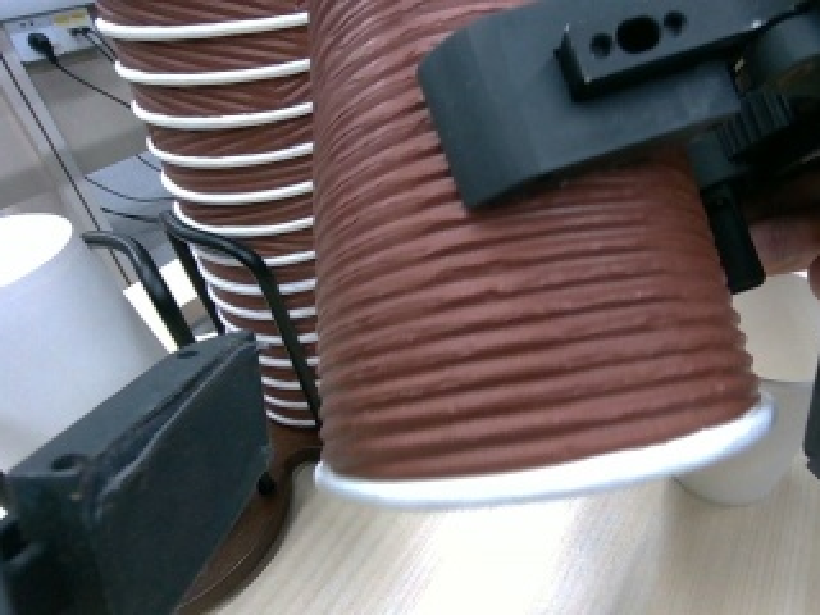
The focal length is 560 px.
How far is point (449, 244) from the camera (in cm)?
6.9
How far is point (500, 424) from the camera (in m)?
0.066
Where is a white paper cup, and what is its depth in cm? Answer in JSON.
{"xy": [787, 319], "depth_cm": 25.1}
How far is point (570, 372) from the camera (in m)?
0.067
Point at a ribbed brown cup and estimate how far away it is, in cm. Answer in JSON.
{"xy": [531, 339], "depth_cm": 6.7}
